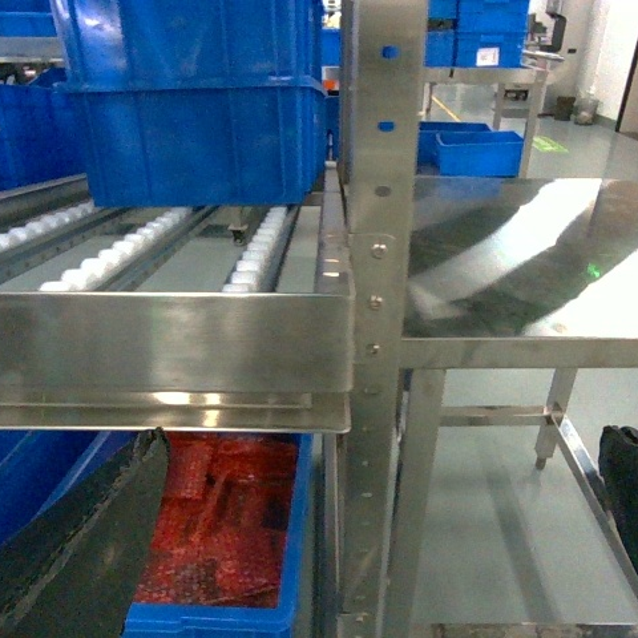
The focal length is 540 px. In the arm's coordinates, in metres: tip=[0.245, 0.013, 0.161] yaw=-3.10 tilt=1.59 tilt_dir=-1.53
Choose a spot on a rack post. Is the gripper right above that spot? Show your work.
Rack post: at (375, 332)
Where the gripper would land: below the picture
Error right in the picture ≈ 0.024 m
Error up in the picture ≈ 0.338 m
Picture right, in the arm's axes = (cos(yaw), sin(yaw)) = (cos(-3.10), sin(-3.10)) = (-0.999, -0.042)
Picture up, in the arm's axes = (-sin(yaw), cos(yaw)) = (0.042, -0.999)
Move = error right × picture right + error up × picture up = 0.024 × (-0.999, -0.042) + 0.338 × (0.042, -0.999) = (-0.010, -0.339) m
New position = tip + move = (0.245, 0.013) + (-0.010, -0.339) = (0.235, -0.326) m
Length of the move = √((-0.010)² + (-0.339)²) = 0.339 m
Lined up (within 0.02 m)? 0.339 ≥ 0.02, so no
